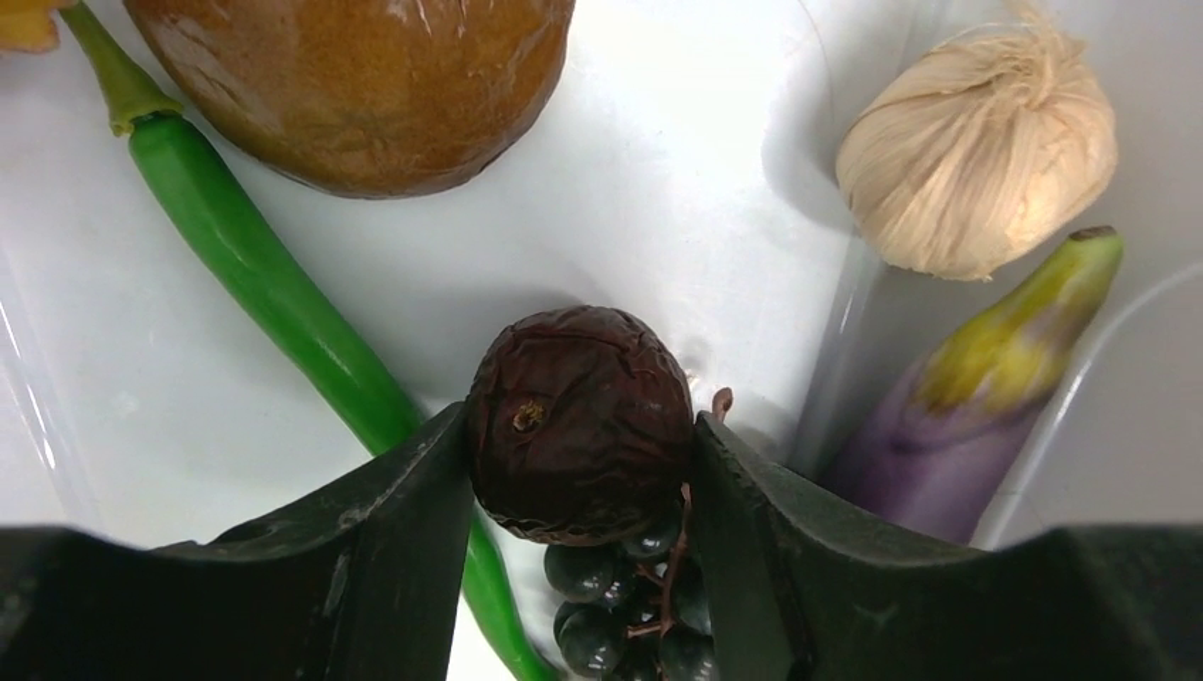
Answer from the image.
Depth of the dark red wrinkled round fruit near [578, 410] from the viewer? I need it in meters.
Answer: About 0.118 m from the camera.
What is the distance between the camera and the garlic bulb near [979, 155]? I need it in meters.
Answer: It's about 0.104 m away.
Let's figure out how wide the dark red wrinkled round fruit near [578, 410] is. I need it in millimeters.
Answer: Around 46 mm across.
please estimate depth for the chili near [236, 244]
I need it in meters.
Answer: Roughly 0.117 m from the viewpoint.
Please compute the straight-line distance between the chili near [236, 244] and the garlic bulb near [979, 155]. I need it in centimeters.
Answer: ~13.6 cm
